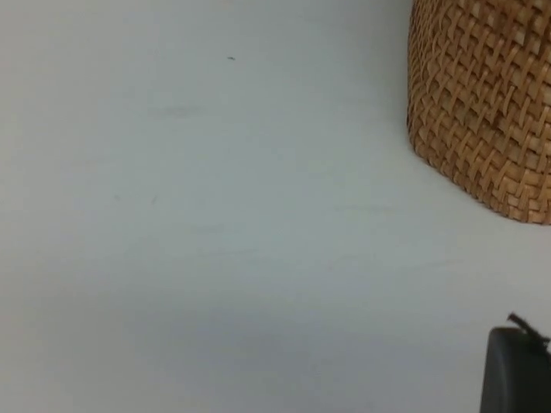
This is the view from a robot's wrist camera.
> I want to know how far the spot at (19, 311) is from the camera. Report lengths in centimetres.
25.2 centimetres from the camera.
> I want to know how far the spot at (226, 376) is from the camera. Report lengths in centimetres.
23.8 centimetres from the camera.
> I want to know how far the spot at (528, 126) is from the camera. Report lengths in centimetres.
27.0 centimetres from the camera.
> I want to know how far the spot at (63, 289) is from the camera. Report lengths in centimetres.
26.0 centimetres from the camera.
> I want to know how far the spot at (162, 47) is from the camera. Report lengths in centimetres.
37.8 centimetres from the camera.
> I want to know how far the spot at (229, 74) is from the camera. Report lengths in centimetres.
36.5 centimetres from the camera.
